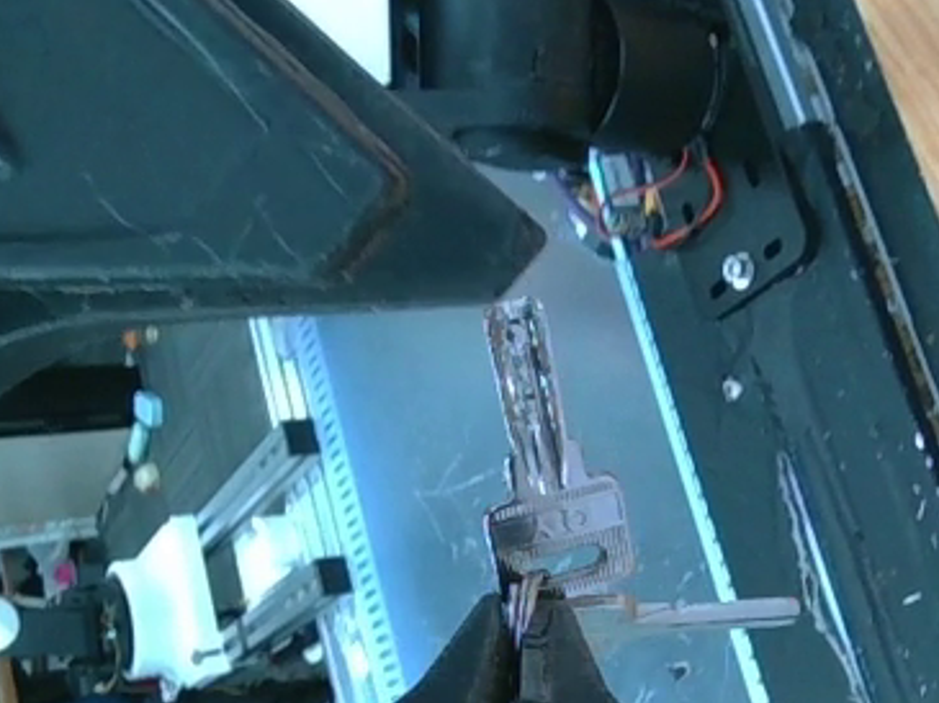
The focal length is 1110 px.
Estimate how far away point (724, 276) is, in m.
0.474
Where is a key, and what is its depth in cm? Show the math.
Position in the image: (556, 531)
Edge pixels: (512, 300), (571, 595)
Span in pixels = √((571 - 512)² + (595 - 300)²) = 301 px
Actual span ≈ 3.8 cm
Distance from the camera = focal length × actual span / span in pixels = 1110 × 3.8 / 301 = 14.0 cm
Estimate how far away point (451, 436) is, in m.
0.683
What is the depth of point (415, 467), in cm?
72.5
